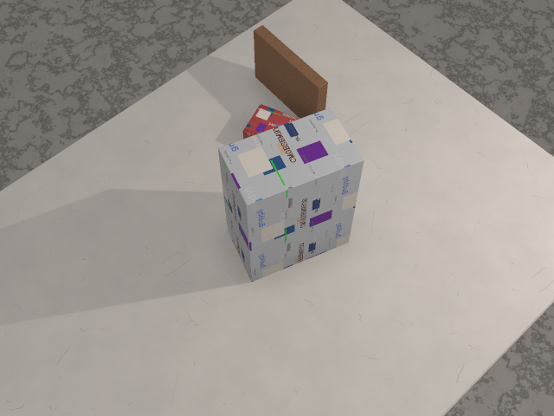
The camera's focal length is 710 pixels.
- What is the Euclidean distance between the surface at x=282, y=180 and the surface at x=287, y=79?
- 29 cm
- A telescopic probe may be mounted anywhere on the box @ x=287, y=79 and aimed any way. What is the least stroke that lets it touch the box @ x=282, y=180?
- 11 cm
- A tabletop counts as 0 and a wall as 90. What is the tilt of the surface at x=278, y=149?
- 0°
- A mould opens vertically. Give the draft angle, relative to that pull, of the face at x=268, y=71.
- 0°
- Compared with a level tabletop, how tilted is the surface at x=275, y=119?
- 0°
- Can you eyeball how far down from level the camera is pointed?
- 59°
